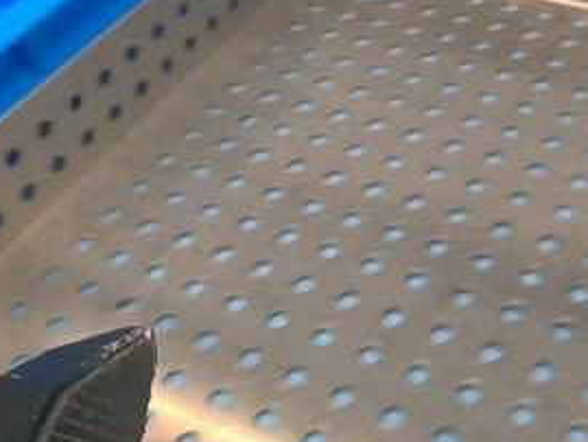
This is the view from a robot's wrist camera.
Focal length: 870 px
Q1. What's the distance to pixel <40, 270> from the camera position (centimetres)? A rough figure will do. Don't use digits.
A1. Thirty-one centimetres

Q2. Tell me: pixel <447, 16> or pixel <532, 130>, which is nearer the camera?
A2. Pixel <532, 130>

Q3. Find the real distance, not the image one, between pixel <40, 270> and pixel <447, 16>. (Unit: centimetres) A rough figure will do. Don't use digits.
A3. Twenty-one centimetres

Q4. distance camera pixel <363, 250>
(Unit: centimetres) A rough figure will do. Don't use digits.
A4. Thirty centimetres

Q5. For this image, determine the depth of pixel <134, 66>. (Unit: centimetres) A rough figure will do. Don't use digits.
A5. Thirty-five centimetres

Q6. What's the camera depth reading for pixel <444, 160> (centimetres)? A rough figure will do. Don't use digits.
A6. Thirty-three centimetres

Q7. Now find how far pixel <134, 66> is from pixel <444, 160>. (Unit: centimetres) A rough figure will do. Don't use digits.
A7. Thirteen centimetres

